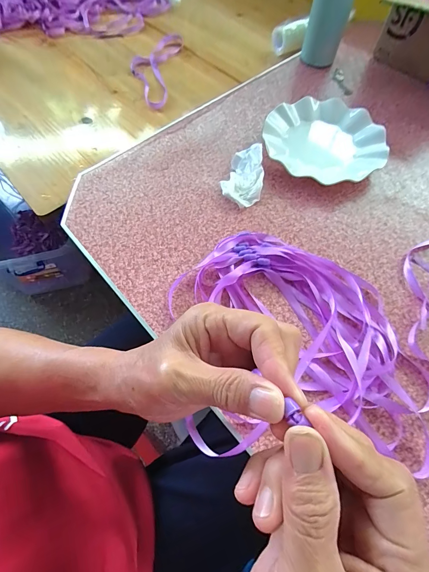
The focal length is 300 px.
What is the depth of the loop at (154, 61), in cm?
61.8
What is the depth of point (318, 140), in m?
0.463
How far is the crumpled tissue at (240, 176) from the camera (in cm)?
43.8
